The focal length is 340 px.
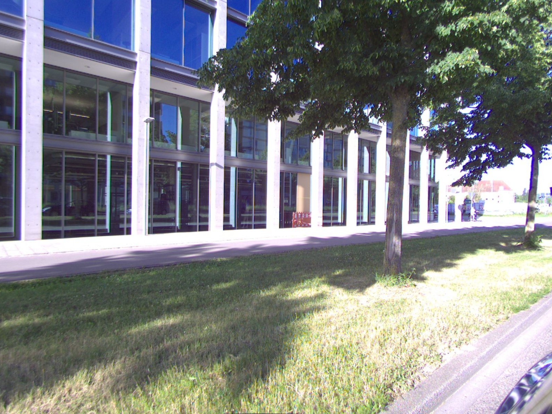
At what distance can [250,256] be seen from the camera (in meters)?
9.62

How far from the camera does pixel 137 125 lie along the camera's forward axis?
44.6 feet

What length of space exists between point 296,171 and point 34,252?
639 inches

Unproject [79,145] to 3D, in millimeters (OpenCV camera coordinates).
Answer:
(-8108, -2435, 13785)

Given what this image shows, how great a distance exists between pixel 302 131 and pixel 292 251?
12.7 ft

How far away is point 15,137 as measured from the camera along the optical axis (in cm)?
1233

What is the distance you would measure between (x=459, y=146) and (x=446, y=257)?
6.39 m

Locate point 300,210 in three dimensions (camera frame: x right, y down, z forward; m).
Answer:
(1.63, 0.25, 22.97)

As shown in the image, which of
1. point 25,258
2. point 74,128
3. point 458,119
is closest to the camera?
point 25,258

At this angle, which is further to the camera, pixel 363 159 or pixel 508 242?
pixel 363 159

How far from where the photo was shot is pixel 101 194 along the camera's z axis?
577 inches

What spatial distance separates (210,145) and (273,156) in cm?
379

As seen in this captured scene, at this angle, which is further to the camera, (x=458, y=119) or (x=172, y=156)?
(x=172, y=156)

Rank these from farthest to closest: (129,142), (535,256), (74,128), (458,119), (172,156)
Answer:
(74,128) → (172,156) → (129,142) → (458,119) → (535,256)

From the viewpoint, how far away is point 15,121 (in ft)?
40.8

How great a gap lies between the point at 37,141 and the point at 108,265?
21.4 feet

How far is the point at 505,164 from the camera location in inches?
616

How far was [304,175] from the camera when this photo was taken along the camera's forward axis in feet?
76.5

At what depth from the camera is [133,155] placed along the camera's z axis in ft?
45.6

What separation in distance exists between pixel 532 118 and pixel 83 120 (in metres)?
25.5

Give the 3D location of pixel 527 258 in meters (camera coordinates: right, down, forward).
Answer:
(6.68, 1.32, 9.41)

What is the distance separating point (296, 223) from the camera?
2230 centimetres

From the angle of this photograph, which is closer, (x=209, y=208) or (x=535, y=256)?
(x=535, y=256)
